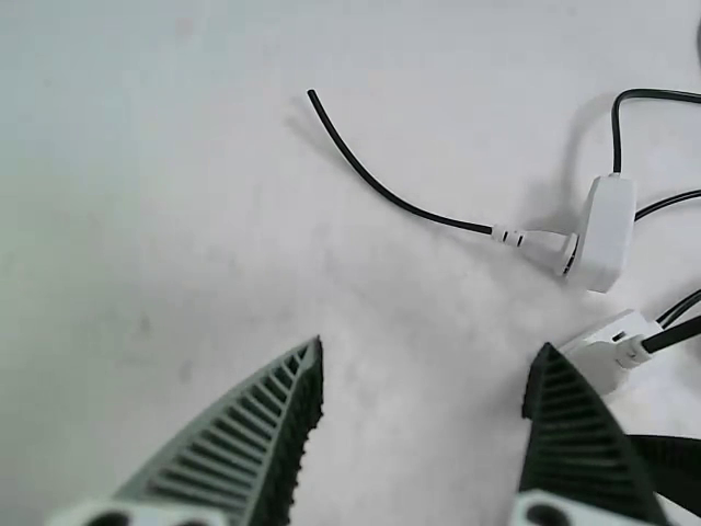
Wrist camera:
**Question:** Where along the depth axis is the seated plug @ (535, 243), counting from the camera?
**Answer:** Roughly 23.7 centimetres from the viewpoint.

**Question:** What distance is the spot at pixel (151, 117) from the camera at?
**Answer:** Looks like 28.4 centimetres.

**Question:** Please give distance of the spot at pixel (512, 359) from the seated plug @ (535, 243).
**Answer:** Somewhere around 5.6 centimetres.

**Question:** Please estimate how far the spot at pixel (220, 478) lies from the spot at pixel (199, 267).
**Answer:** Looks like 17.3 centimetres.

